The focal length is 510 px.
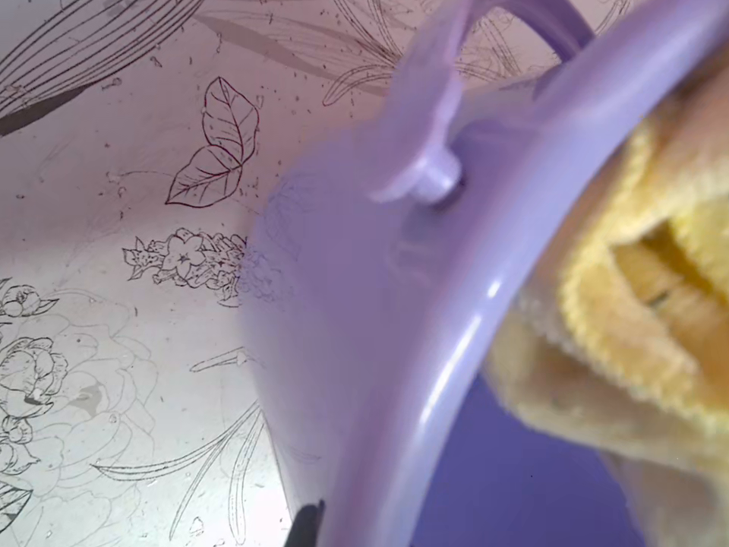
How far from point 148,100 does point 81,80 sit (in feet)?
0.10

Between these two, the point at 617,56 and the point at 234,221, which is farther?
the point at 234,221

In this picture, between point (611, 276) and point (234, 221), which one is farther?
point (234, 221)

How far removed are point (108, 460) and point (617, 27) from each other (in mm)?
248

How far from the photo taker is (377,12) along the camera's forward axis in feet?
0.95

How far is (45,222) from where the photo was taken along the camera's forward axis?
224mm

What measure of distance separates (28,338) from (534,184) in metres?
0.23

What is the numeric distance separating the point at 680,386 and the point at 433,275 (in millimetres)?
35

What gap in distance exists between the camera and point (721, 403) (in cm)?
6.8

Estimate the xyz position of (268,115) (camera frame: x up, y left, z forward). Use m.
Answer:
(0.078, 0.051, 0.263)

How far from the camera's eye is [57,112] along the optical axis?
0.23 m

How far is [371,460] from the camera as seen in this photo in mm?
62

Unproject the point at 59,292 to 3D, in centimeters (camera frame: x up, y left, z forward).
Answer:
(-0.7, 13.7, 22.6)

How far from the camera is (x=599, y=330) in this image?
0.230 ft

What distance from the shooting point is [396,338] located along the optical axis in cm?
6.6

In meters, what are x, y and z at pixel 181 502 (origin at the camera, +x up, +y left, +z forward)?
(-0.100, 0.087, 0.244)

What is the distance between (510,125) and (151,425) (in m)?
0.23

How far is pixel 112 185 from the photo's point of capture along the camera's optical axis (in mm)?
234

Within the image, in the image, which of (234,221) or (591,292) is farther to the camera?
(234,221)

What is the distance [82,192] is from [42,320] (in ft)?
0.18

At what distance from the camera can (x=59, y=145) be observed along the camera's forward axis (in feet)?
0.74
